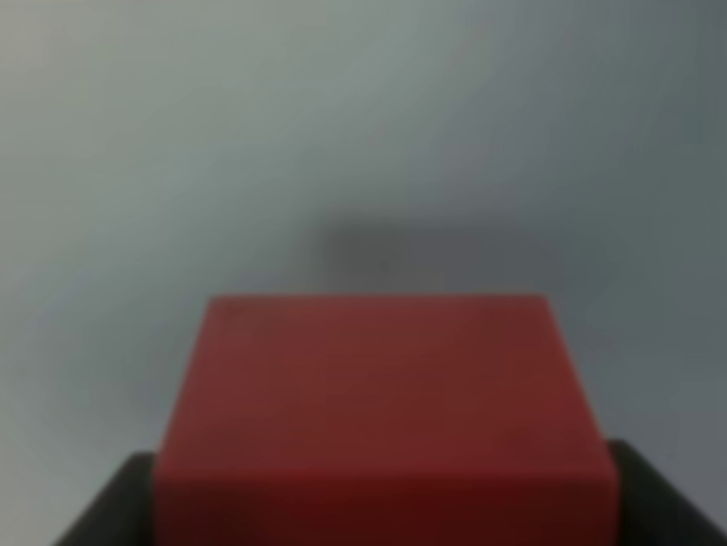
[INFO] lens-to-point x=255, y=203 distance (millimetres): 160
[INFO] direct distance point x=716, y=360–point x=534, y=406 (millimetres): 65
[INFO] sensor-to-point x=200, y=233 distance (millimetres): 162
